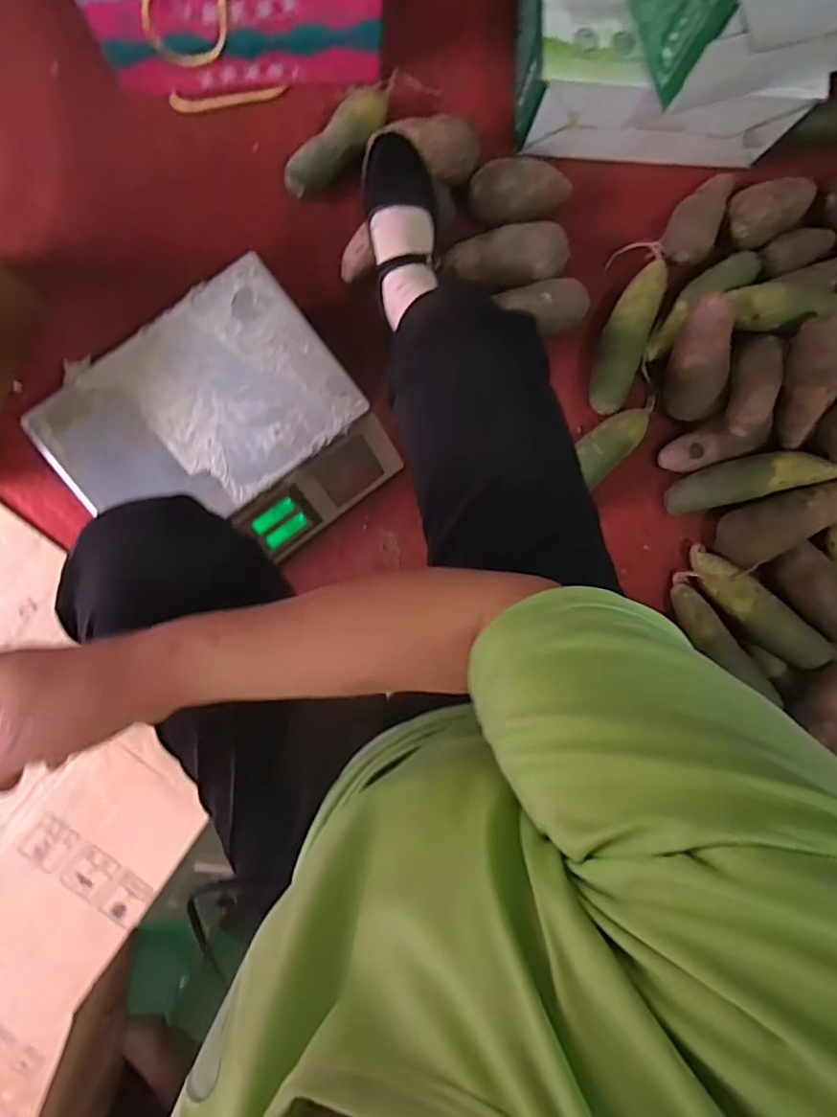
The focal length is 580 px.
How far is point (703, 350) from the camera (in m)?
0.720
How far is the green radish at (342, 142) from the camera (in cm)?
75.5
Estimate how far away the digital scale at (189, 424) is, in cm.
72.7
